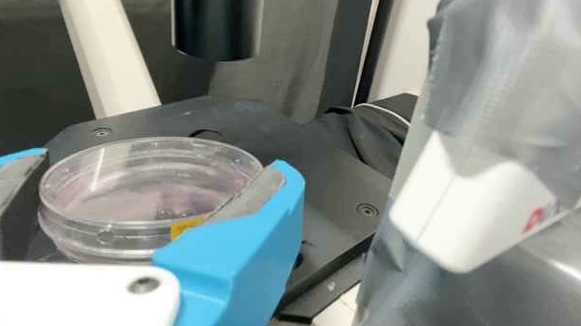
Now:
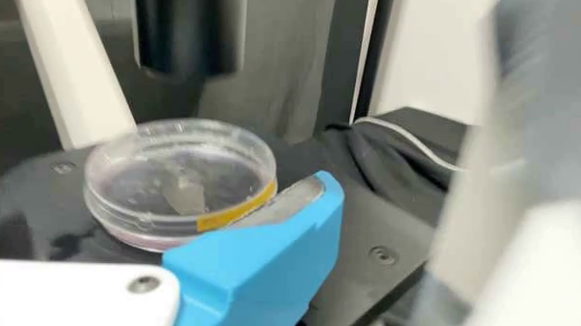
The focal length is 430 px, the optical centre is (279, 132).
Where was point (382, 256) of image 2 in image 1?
[366, 211]
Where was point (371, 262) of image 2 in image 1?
[358, 215]
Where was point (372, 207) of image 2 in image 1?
[362, 174]
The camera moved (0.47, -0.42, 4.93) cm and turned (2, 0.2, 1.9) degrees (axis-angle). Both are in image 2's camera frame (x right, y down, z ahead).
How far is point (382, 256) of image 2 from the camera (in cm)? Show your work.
Match in image 1: (366, 211)
Lens distortion: small
Corrected for the turn = (366, 211) rotated by (-2, -0.2, -1.9) degrees = (368, 224)
Parallax in y = 224 - 256 = -32 px
Pixels from centre = 224 - 132 = 92 px
Depth = (focal length * move down - pixels from centre * move ahead) / parallax = (430 * (-0.42) - 92 * 4.93) / (-32) = (-180.6 - 453.56) / (-32) = -634.16 / (-32) = 19.8 cm
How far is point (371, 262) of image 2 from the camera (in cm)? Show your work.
Match in image 1: (358, 215)
Lens distortion: small
Corrected for the turn = (358, 215) rotated by (-2, -0.2, -1.9) degrees = (360, 228)
Parallax in y = 228 - 262 = -34 px
Pixels from centre = 228 - 132 = 96 px
Depth = (focal length * move down - pixels from centre * move ahead) / parallax = (430 * (-0.42) - 96 * 4.93) / (-34) = (-180.6 - 473.28) / (-34) = -653.88 / (-34) = 19.2 cm
